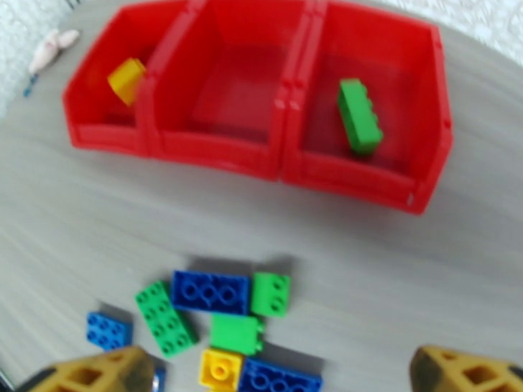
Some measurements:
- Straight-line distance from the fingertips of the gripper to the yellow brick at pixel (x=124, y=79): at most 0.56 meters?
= yes
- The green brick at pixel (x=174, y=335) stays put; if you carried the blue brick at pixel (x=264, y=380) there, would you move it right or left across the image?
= left
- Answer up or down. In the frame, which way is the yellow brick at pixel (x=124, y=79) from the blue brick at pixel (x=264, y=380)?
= up
